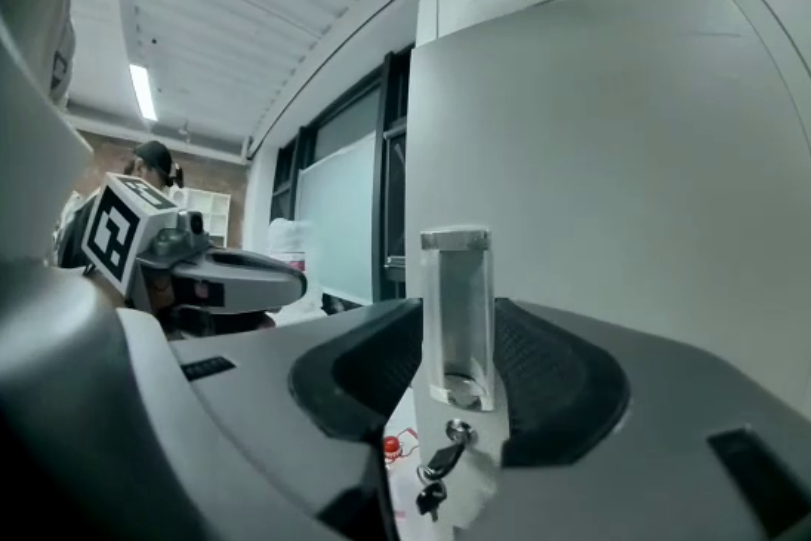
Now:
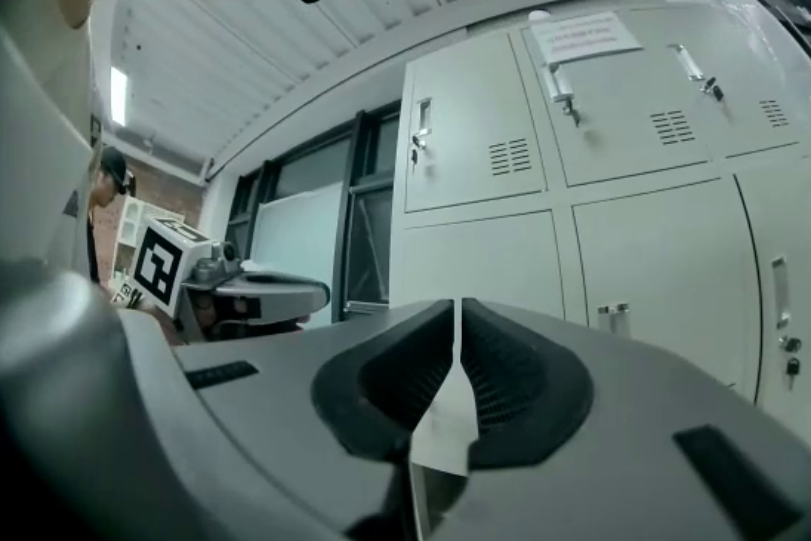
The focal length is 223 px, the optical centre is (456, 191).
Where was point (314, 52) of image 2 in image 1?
[332, 0]
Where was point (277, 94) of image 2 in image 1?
[301, 54]
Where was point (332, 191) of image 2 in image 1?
[366, 143]
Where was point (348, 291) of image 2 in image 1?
[388, 244]
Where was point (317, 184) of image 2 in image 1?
[352, 139]
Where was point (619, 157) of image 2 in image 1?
out of view
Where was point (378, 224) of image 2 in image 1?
hidden
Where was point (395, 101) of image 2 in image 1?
hidden
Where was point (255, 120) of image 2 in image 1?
[284, 88]
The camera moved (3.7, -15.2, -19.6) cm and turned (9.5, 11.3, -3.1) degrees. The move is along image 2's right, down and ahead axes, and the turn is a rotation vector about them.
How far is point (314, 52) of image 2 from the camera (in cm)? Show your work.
Same point in image 1: (332, 0)
Lens distortion: too large to triangulate
Depth ≈ 146.1 cm
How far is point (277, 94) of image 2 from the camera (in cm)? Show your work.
Same point in image 1: (301, 54)
Lens distortion: too large to triangulate
Depth ≈ 177.2 cm
